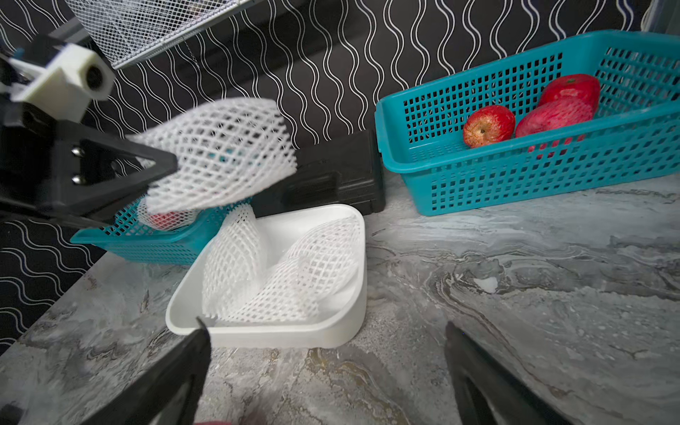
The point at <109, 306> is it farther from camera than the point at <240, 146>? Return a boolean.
True
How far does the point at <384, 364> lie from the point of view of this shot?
Approx. 9.0 inches.
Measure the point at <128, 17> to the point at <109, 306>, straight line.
Approx. 17.7 inches.
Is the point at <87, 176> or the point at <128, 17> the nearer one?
The point at <87, 176>.
